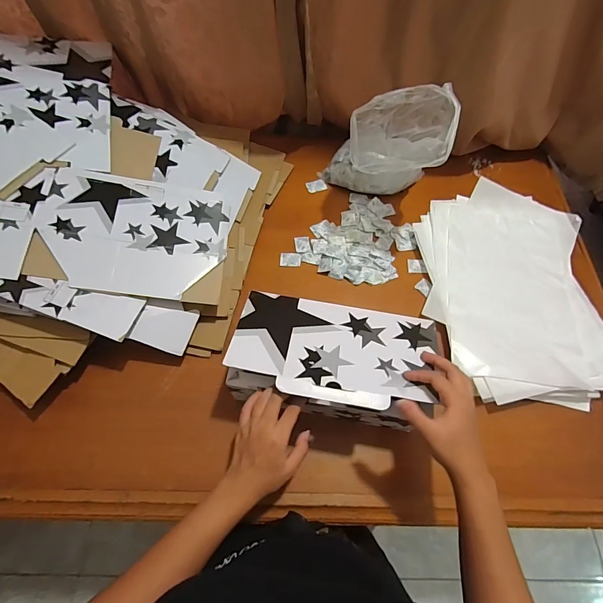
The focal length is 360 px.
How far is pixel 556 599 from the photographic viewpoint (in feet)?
3.63

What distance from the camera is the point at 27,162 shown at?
0.56 meters

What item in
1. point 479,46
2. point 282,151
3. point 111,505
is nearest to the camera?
point 111,505

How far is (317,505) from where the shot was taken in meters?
0.51

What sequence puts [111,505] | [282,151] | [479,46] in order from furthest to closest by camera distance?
[282,151] > [479,46] > [111,505]

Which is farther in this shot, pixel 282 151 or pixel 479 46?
pixel 282 151

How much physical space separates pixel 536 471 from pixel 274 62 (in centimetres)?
83.5

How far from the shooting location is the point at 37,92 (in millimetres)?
615

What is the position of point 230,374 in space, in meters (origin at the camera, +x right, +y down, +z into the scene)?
(-0.096, 0.099, 0.488)

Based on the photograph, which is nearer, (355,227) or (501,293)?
(501,293)

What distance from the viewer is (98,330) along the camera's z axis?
52.1cm

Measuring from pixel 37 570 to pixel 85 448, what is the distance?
39.13 inches

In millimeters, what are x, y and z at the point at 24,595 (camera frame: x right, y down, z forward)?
(-849, 902, 1101)

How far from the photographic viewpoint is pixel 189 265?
577mm

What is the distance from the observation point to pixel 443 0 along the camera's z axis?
1.817 feet

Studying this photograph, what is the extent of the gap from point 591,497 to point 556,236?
0.46m

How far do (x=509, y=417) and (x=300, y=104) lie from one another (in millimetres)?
702

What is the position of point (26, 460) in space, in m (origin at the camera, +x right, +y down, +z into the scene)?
(-0.406, 0.235, 0.530)

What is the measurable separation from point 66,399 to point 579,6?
1038 mm

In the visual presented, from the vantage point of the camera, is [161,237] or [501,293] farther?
[501,293]

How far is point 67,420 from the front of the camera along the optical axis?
1.825ft

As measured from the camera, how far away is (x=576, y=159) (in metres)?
0.81

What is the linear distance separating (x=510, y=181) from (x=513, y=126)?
11.7 cm
